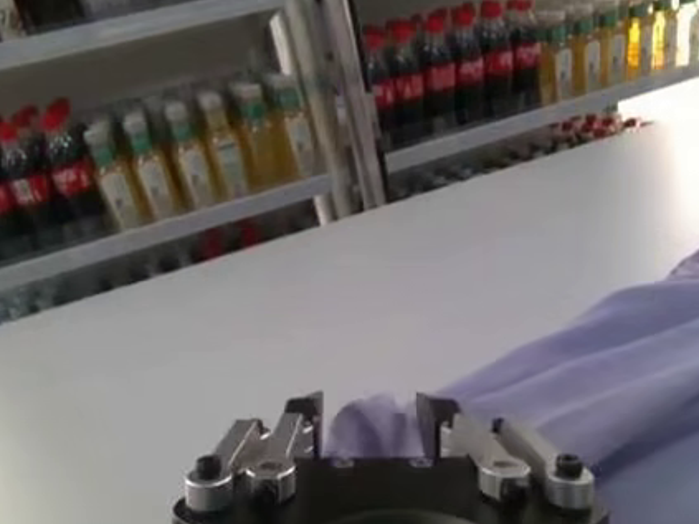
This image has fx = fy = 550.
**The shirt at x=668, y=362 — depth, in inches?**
10.9

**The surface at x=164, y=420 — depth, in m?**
0.325

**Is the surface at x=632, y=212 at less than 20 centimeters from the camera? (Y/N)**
N.

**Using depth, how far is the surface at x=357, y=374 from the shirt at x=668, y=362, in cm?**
16.6

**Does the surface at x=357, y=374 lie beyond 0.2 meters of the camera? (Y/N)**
Y.

